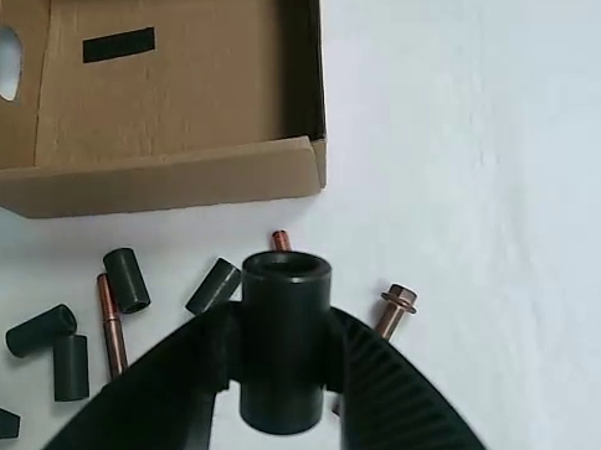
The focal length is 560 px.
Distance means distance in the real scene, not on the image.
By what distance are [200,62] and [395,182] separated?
145 millimetres

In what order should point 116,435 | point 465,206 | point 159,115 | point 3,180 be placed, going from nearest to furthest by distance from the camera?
point 116,435
point 3,180
point 465,206
point 159,115

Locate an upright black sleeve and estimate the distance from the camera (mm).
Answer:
(287, 282), 123 mm

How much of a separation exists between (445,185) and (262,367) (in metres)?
0.21

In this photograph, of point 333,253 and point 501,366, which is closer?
point 501,366

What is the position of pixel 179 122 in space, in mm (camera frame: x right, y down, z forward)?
(-74, -63, 344)

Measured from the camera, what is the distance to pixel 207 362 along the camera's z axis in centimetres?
11.4

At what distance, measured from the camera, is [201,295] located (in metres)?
0.30

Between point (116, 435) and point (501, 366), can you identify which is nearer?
point (116, 435)

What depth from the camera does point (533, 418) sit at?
0.892 feet

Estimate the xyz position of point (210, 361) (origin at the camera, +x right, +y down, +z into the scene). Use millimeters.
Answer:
(-19, 28, 114)

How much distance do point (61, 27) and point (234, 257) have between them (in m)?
0.20

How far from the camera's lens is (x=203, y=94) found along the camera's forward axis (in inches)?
13.67

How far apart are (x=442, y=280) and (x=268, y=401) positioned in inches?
7.36

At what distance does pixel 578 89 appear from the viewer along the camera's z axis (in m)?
0.32

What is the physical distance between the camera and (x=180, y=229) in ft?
1.06

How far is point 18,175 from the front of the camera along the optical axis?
279 mm

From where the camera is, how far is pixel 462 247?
302 millimetres
